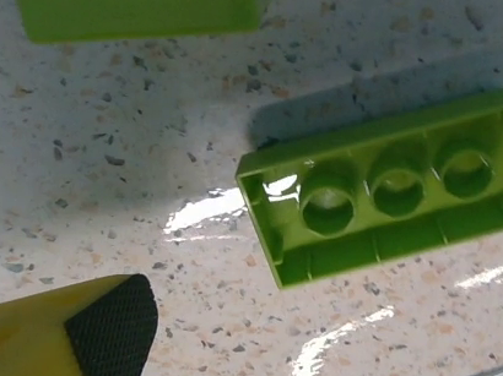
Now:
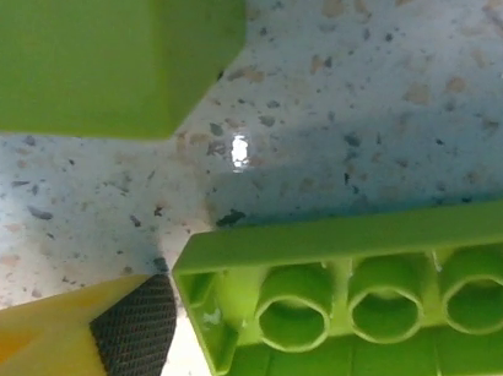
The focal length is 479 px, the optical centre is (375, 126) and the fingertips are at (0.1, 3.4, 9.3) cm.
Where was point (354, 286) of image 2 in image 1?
[372, 175]
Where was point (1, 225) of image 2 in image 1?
[83, 176]
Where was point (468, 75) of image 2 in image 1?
[435, 5]
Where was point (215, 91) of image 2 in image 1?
[251, 39]
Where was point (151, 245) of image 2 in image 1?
[205, 177]
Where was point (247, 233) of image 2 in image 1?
[285, 145]
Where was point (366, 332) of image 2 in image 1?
[384, 212]
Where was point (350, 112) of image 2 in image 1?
[352, 44]
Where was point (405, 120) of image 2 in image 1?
[393, 46]
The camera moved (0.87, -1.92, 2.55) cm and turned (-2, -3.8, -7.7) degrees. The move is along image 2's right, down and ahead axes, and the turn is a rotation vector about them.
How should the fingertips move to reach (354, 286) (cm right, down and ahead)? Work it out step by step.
In image 1: (372, 175)
Lens distortion: small
Without the rotation = (372, 175) rotated by (2, 3.8, 7.7) degrees = (398, 160)
Parallax in y = 160 - 286 = -126 px
Pixels from centre = 160 - 126 = 34 px
Depth = (focal length · move down - pixels from centre · move ahead) / parallax = (479 · (-1.92) - 34 · 2.55) / (-126) = (-919.68 - 86.7) / (-126) = -1006.38 / (-126) = 8.0 cm
Right of the camera = (x - centre x) · depth / focal length = (354 - 375) · 8.0 / 479 = -0.4 cm
Down from the camera = (y - centre y) · depth / focal length = (286 - 126) · 8.0 / 479 = 2.7 cm
Offset = (right, down, depth) - fingertips = (-0.4, 2.7, 8.0) - (0.1, 3.4, 9.3) = (-0.5, -0.7, -1.3) cm
Between the fingers? maybe
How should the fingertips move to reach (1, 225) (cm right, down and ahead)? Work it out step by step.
In image 1: (83, 176)
Lens distortion: small
Without the rotation = (83, 176) rotated by (2, 3.8, 7.7) degrees = (123, 122)
Parallax in x = 123 - 1 = 122 px
Pixels from centre = 123 - 375 = -252 px
Depth = (focal length · move right - pixels from centre · move ahead) / parallax = (479 · 0.87 - (-252) · 2.55) / 122 = (416.73 - (-642.6)) / 122 = 1059.33 / 122 = 8.7 cm
Right of the camera = (x - centre x) · depth / focal length = (1 - 375) · 8.7 / 479 = -6.8 cm
Down from the camera = (y - centre y) · depth / focal length = (225 - 126) · 8.7 / 479 = 1.8 cm
Offset = (right, down, depth) - fingertips = (-6.8, 1.8, 8.7) - (0.1, 3.4, 9.3) = (-6.9, -1.6, -0.6) cm
Between the fingers? no
